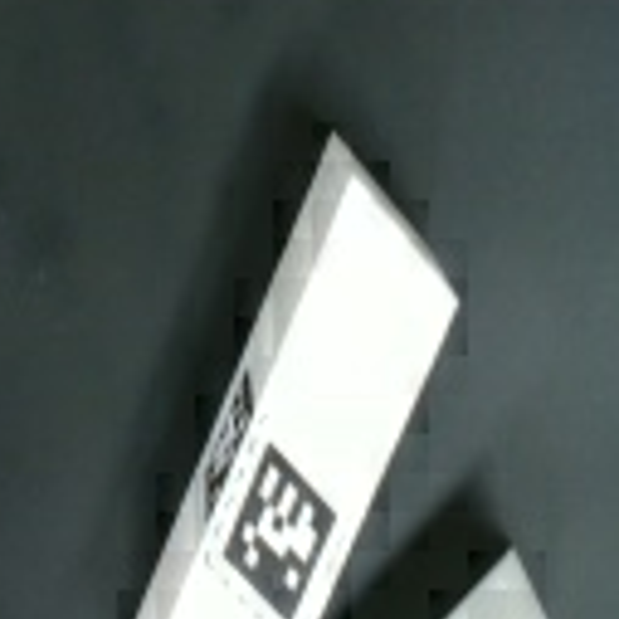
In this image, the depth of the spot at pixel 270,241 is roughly 20.2 cm.
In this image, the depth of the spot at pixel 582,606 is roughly 23.2 cm.
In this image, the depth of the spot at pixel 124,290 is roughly 20.0 cm.
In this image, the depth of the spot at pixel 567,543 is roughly 22.8 cm.
